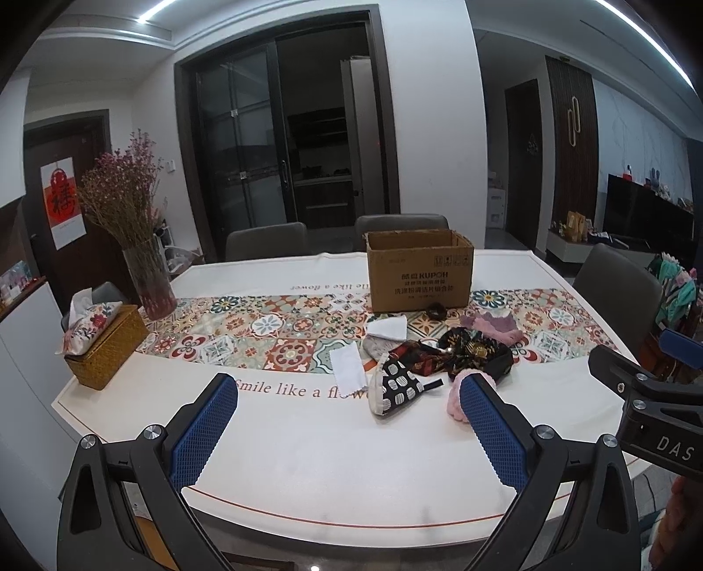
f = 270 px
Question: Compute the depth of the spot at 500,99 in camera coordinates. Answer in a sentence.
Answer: The spot at 500,99 is at a depth of 2.57 m.

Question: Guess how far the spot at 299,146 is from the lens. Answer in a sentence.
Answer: The range from the camera to the spot at 299,146 is 3.42 m.

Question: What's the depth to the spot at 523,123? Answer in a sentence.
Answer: From where the picture was taken, the spot at 523,123 is about 2.30 m away.

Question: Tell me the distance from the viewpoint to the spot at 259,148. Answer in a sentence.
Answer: Along the camera's viewing axis, the spot at 259,148 is 1.64 m out.

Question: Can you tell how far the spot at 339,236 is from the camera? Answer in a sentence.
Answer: The distance between the lens and the spot at 339,236 is 3.40 m.

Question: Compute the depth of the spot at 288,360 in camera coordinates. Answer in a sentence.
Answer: The camera is separated from the spot at 288,360 by 0.51 m.

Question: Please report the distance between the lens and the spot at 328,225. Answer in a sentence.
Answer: In this image, the depth of the spot at 328,225 is roughly 3.70 m.

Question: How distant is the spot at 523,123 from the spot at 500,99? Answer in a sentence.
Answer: A string stretched from the spot at 500,99 to the spot at 523,123 would measure 0.69 m.

